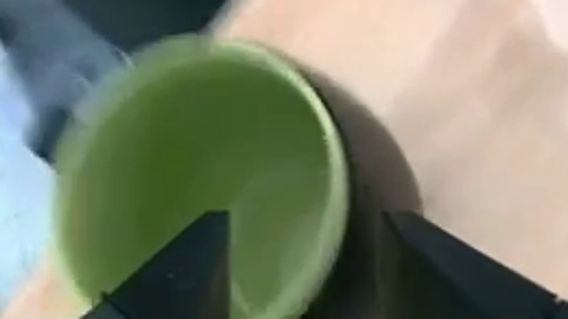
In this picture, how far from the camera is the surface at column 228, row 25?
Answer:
32.3 centimetres
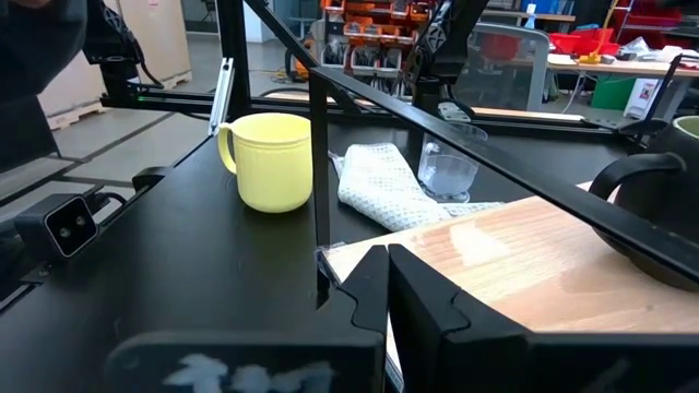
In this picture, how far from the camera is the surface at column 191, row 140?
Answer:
263.1 centimetres
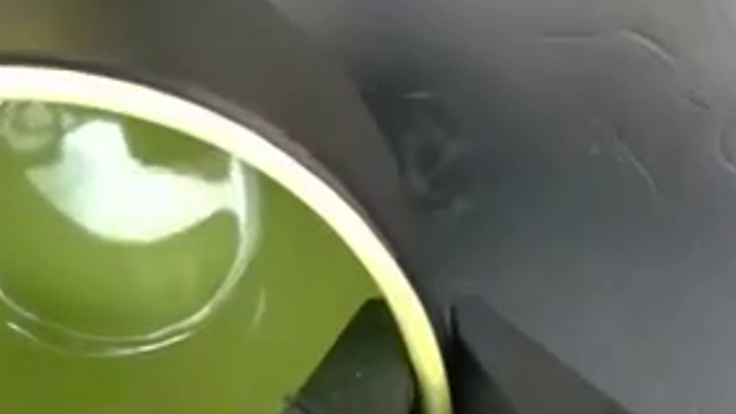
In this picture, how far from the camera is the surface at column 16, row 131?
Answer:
15.7 centimetres
